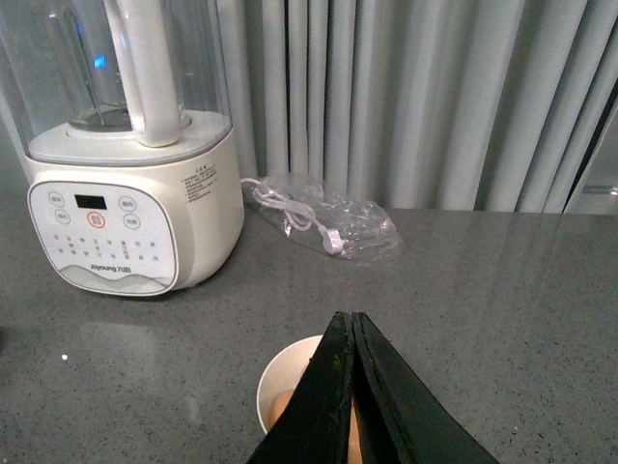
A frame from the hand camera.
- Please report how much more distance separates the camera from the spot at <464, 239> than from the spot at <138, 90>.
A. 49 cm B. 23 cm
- B.
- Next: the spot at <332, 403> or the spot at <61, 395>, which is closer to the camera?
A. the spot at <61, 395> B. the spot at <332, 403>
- B.
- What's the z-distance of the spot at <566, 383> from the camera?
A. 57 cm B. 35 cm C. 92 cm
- B.
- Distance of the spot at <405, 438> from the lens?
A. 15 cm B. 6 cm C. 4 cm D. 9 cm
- B.
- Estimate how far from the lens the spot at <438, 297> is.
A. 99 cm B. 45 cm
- B.
